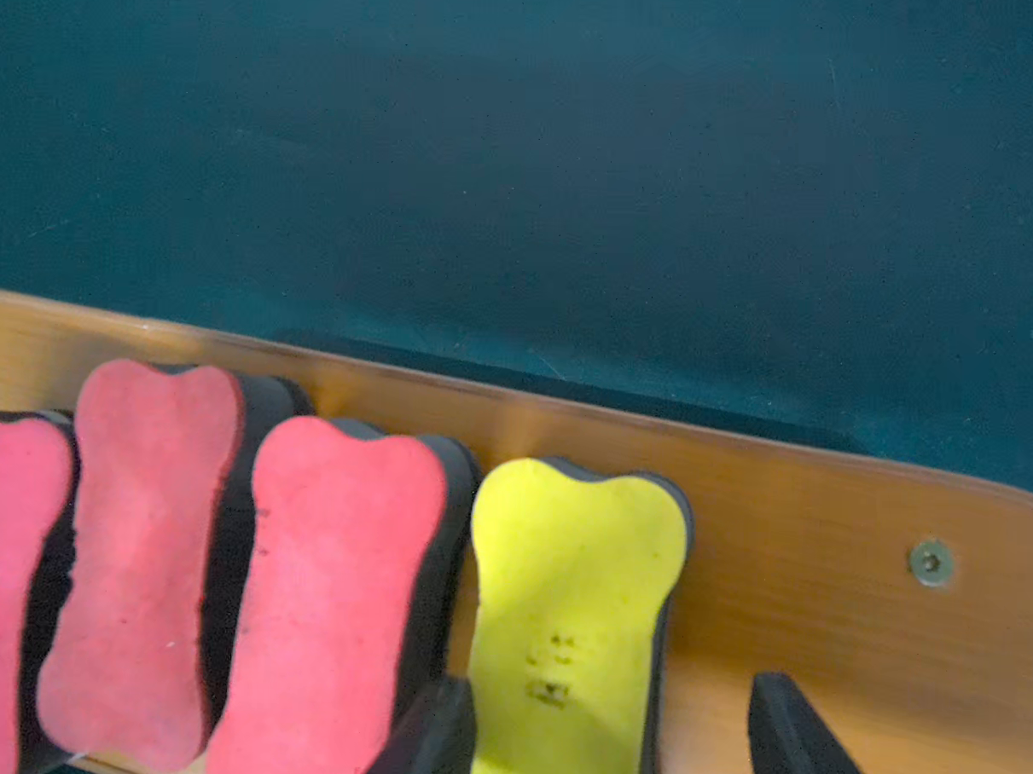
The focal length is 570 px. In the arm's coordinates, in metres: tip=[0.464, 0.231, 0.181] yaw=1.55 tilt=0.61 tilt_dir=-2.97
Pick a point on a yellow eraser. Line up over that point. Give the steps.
Yellow eraser: at (568, 601)
Where the gripper would land: (621, 722)
Gap right in the image ≈ -0.009 m
Gap up in the image ≈ 0.018 m
Image right, in the arm's axes = (cos(yaw), sin(yaw)) = (cos(1.55), sin(1.55)) = (0.021, 1.000)
Image up, in the arm's axes = (-sin(yaw), cos(yaw)) = (-1.000, 0.021)
Move = gap right · image right + gap up · image up = -0.009 · (0.021, 1.000) + 0.018 · (-1.000, 0.021) = (-0.018, -0.009) m
Goal = tip + move = (0.464, 0.231) + (-0.018, -0.009) = (0.446, 0.222) m
Distance to move = √((-0.018)² + (-0.009)²) = 0.02012 m
Lined up before moving (within 0.02 m)? 0.02012 ≥ 0.02, so no
